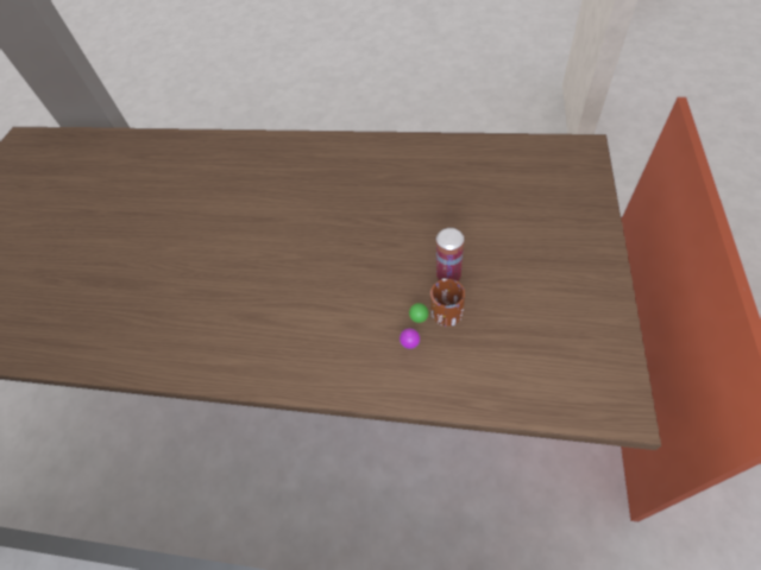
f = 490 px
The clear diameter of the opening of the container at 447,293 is 6.0 centimetres.
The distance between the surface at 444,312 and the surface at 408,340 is 8.8 centimetres.
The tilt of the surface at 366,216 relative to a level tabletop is 0°.
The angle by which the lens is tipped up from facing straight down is 35°.
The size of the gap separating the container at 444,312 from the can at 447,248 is 3.2 centimetres.
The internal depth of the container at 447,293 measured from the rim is 7.2 centimetres.
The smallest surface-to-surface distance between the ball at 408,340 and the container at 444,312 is 5.1 centimetres.
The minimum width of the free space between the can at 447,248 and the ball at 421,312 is 7.6 centimetres.
